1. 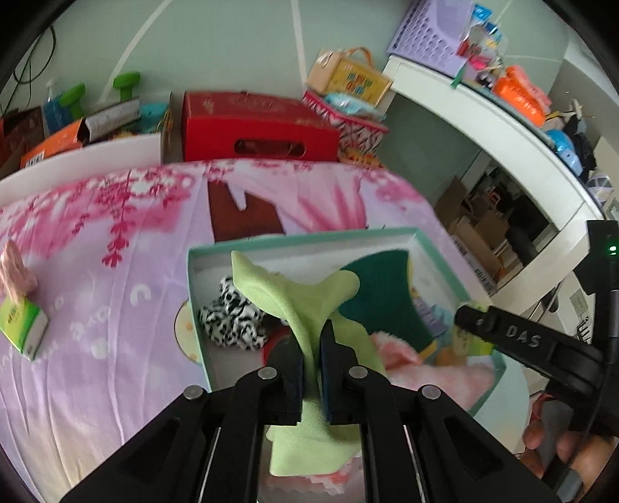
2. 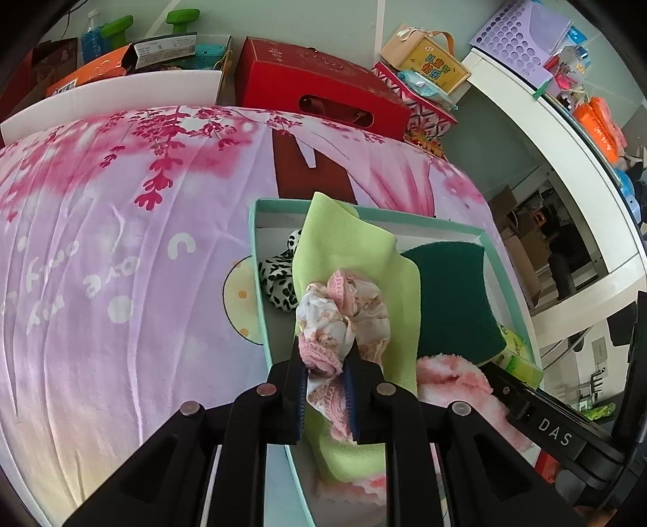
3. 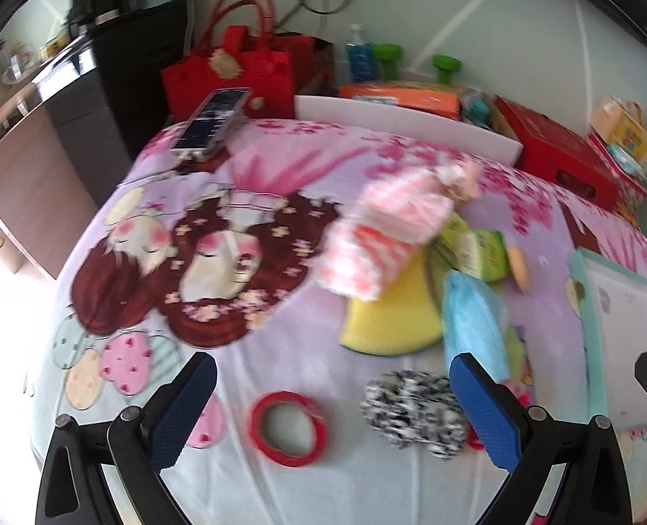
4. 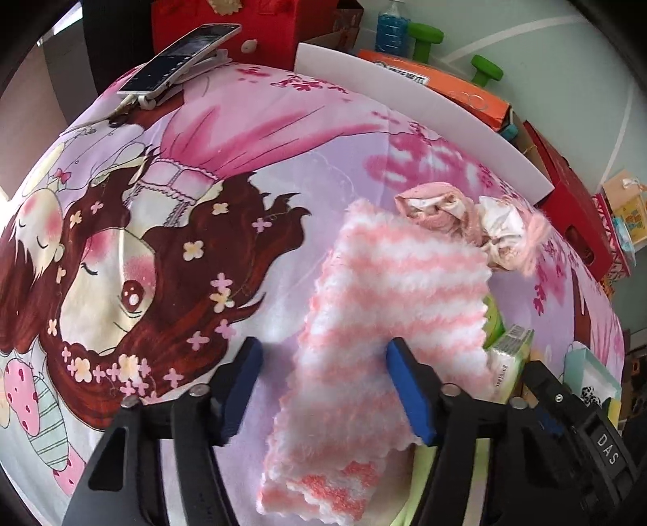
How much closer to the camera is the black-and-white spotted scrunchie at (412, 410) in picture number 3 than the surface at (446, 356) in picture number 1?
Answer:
3.1 cm
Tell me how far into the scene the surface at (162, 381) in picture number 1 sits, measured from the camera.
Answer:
Approximately 13.3 cm
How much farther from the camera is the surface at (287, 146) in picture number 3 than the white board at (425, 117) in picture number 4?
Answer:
12.7 cm
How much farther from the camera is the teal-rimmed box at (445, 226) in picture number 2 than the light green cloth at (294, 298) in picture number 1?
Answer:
12.5 cm
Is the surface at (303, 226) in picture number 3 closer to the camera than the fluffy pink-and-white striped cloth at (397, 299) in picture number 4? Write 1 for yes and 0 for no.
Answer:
0
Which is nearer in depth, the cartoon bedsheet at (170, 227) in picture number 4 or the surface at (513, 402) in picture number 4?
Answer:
The surface at (513, 402) in picture number 4
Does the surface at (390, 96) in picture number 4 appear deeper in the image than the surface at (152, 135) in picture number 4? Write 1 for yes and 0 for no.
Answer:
1
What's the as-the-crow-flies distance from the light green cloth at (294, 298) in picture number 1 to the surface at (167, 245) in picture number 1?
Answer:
Approximately 16.0 cm
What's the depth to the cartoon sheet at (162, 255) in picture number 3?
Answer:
Approximately 25.6 cm
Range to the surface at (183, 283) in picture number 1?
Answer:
Approximately 19.0 cm
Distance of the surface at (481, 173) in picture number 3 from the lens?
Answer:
Approximately 35.3 cm
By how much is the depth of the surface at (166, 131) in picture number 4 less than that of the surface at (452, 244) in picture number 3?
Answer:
9.4 cm
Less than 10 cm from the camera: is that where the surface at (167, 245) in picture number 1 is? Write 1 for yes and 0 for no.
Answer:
0
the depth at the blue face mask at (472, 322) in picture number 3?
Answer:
Approximately 16.3 cm
